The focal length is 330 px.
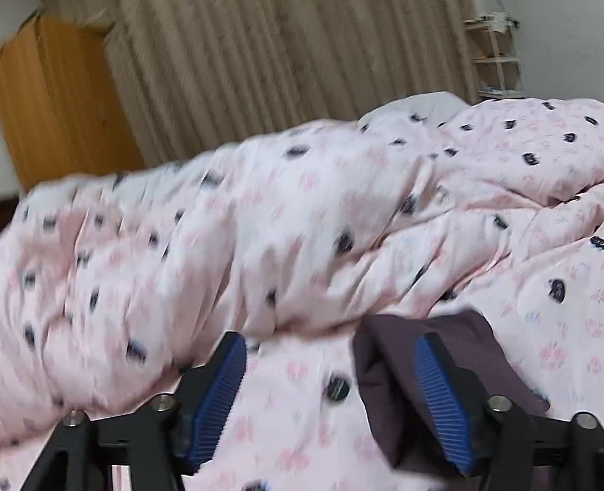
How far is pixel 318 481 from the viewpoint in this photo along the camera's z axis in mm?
243

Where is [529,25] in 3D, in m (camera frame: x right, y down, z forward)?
(1.246, -1.269, 1.176)

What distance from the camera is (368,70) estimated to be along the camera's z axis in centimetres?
168.8

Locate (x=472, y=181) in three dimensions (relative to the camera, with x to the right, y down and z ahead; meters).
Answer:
(0.269, -0.104, 0.458)

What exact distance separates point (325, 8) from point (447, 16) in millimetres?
746

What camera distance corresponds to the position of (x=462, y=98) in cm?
173.3

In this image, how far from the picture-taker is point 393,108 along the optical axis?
3.598 feet

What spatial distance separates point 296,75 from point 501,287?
5.772ft

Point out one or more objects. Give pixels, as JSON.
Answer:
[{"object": "purple jacket", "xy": [390, 406]}]

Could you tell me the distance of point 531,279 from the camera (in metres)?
0.31

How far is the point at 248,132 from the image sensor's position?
6.029 ft

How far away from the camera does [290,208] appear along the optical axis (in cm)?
35.9

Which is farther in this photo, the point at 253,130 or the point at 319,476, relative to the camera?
the point at 253,130

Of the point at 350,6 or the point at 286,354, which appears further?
the point at 350,6

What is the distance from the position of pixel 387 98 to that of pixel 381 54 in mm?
279

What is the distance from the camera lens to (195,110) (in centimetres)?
175.3

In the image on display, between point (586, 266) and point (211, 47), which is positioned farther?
point (211, 47)

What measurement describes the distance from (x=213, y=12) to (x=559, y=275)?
78.85 inches
